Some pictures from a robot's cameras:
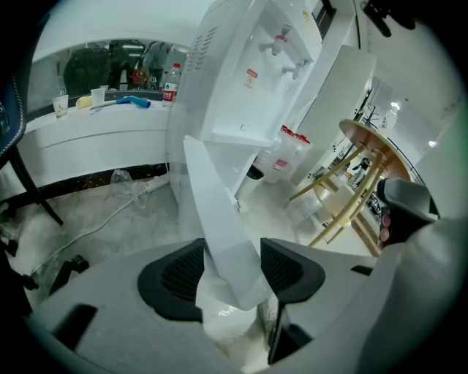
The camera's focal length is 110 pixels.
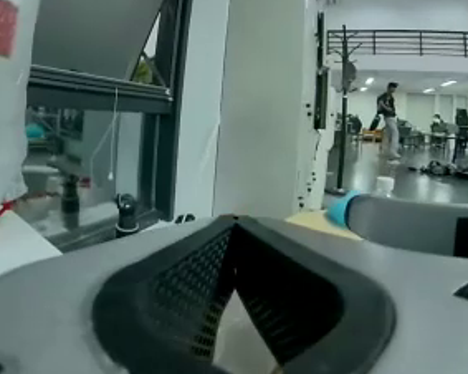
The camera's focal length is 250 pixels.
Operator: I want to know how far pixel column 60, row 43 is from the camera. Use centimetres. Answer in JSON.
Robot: {"result_cm": 77.7}
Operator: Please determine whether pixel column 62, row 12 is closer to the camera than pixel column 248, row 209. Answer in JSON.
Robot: {"result": true}
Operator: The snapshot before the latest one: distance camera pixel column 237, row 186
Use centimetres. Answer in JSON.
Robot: {"result_cm": 57.2}
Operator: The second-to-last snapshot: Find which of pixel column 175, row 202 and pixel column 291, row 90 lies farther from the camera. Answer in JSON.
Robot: {"result": "pixel column 175, row 202"}
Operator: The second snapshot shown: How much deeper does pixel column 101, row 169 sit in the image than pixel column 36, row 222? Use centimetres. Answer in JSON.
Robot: {"result_cm": 32.8}
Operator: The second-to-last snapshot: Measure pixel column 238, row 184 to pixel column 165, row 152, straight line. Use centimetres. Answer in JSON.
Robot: {"result_cm": 43.5}
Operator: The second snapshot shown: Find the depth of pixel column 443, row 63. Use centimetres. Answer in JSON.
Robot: {"result_cm": 478.0}
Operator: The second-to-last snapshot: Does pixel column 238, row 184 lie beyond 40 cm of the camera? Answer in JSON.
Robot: {"result": true}
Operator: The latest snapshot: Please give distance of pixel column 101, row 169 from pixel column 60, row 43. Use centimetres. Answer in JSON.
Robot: {"result_cm": 72.9}
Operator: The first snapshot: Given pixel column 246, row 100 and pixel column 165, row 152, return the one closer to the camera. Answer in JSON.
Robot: {"result": "pixel column 246, row 100"}
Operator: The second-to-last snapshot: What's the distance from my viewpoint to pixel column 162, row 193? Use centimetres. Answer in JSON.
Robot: {"result_cm": 53.6}
